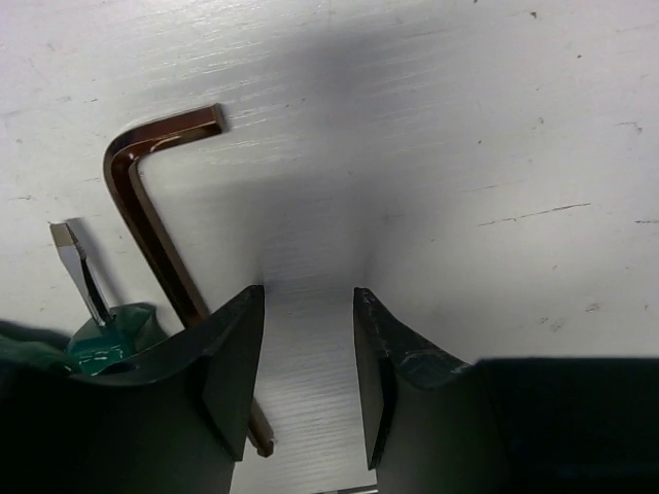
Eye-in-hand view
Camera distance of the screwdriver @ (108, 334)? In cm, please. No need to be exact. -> That's 14 cm.
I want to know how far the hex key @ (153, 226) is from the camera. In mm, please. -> Approximately 131 mm.
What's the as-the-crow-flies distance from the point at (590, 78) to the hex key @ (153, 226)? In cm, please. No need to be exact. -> That's roughly 14 cm.
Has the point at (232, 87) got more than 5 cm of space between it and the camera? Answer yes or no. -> Yes.
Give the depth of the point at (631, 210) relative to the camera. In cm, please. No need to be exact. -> Depth: 14 cm.
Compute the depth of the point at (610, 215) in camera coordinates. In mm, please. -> It's about 140 mm away.
